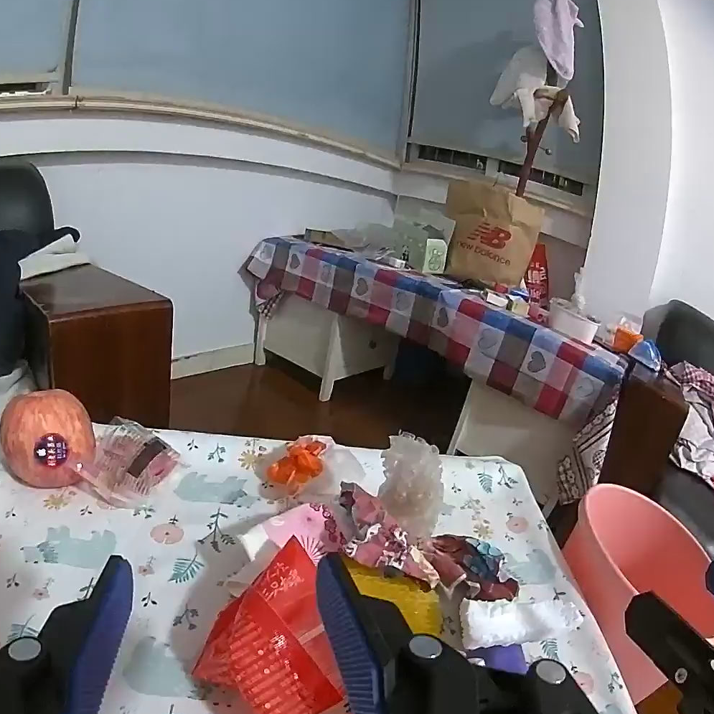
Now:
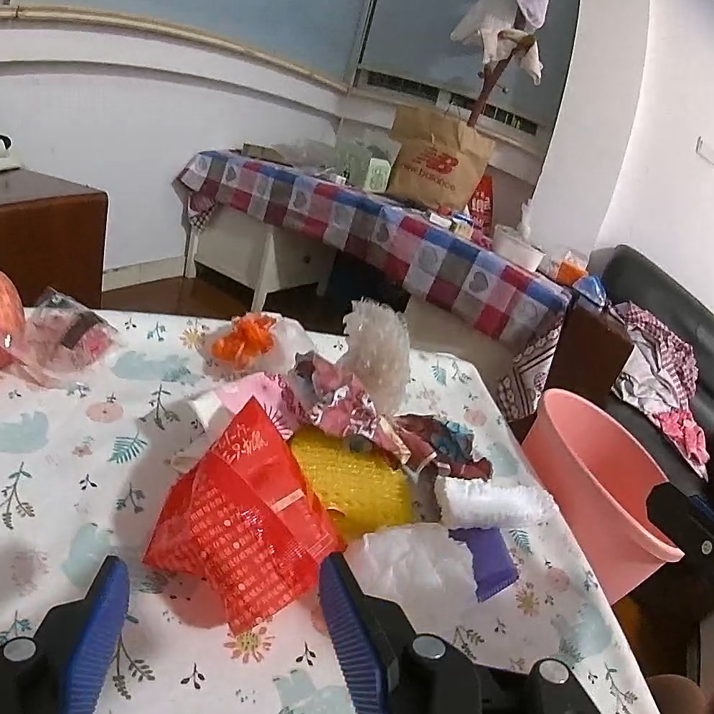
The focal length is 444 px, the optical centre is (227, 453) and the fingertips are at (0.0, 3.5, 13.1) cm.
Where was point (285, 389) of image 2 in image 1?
[329, 518]
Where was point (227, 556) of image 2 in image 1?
[258, 680]
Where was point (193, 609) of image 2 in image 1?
out of view
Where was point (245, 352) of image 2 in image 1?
[296, 477]
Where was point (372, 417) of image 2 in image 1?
[402, 549]
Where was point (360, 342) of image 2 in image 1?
[396, 476]
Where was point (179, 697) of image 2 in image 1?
out of view
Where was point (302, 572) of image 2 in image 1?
[321, 695]
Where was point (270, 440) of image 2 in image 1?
[307, 576]
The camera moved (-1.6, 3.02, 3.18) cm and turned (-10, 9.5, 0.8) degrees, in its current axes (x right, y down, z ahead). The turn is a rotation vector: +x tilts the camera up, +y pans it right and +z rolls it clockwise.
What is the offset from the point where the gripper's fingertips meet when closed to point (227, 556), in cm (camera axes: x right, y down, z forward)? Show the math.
Match in image 1: (258, 680)
Lens distortion: too large to triangulate
Depth ≈ 16.3 cm
Right of the camera = (x - centre x) * depth / focal length = (227 - 227) * 16.3 / 444 = 0.0 cm
Down from the camera = (y - centre y) * depth / focal length = (556 - 453) * 16.3 / 444 = 3.8 cm
Offset = (right, down, depth) - fingertips = (0.0, 3.8, 16.3) - (0.0, 3.5, 13.1) = (0.0, 0.3, 3.2) cm
Between the fingers? no
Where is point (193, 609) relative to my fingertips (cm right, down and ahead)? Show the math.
Match in image 1: out of view, so can't triangulate
Depth ≈ 19.1 cm
Right of the camera ≈ -1.5 cm
Down from the camera ≈ 7.0 cm
Offset = (right, down, depth) - fingertips = (-1.5, 7.0, 19.1) - (0.0, 3.5, 13.1) = (-1.5, 3.5, 6.0) cm
Between the fingers? no
